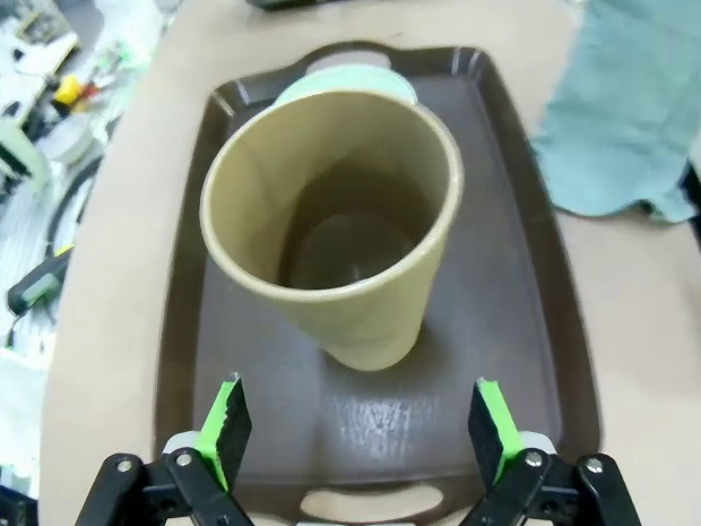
Distance of the point at 331,404 relative to the point at 462,448 (millimetres)?
88
What's the length of the vector from the point at 327,518 to the point at 50,31 (millimetres)?
3592
Say how far the point at 181,403 is from the point at 433,102. (in millimetres)
331
What's the camera depth reading for the point at 604,468 (millimetres)?
79
